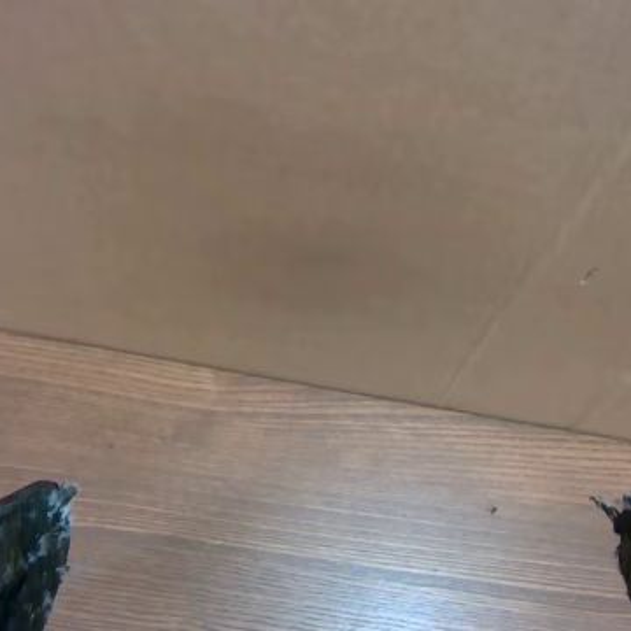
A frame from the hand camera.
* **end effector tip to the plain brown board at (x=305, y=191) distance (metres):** 0.309
